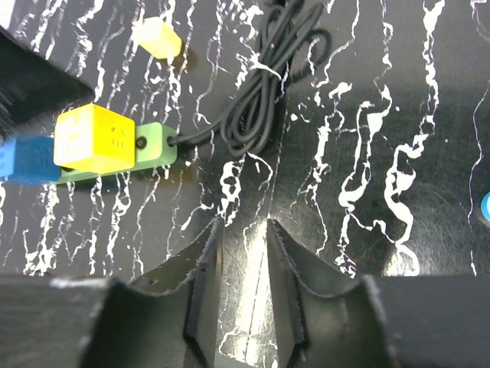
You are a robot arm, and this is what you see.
**Question:** Camera view: the green power strip left or right of the gripper?
**Answer:** I'd say left.

**Question:** Is the yellow socket cube at (94, 137) leftwards compared to the claw? (Y/N)
**Answer:** Y.

**Question:** camera to the yellow socket cube at (94, 137) distance pls
Report lengths in cm.
**Answer:** About 30.6 centimetres.

